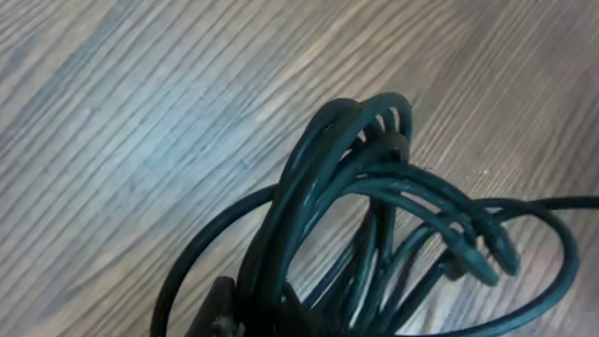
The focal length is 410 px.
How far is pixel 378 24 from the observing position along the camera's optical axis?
281 millimetres

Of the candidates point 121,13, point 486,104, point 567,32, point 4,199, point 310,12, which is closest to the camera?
point 4,199

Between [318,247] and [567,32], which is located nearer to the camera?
[318,247]

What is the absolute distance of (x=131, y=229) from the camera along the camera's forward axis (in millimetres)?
226

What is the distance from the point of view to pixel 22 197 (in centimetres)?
21.3

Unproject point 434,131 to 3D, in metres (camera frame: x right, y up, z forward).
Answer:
(0.088, 0.025, 0.281)

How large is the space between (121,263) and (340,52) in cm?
18.6

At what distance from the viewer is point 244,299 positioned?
0.276ft

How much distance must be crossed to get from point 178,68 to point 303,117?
82mm

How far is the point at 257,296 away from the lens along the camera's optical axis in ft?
0.275

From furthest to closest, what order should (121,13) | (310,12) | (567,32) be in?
(567,32), (310,12), (121,13)

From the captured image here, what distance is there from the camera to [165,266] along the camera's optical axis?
0.228 meters

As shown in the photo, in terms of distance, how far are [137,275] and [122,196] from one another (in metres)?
0.045

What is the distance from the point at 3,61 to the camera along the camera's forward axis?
21.8 cm

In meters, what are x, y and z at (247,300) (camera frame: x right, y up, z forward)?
(-0.011, -0.027, 0.084)

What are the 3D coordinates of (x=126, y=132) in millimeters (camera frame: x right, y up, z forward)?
(-100, 21, 231)

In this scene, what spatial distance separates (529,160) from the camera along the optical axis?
29.7cm

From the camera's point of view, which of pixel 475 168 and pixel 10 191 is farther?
pixel 475 168

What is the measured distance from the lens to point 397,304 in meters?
0.260

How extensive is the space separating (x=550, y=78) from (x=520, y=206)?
9.9 centimetres

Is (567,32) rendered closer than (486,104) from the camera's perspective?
No

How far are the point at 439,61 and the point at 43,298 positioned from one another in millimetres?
283

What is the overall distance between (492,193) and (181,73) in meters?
0.217
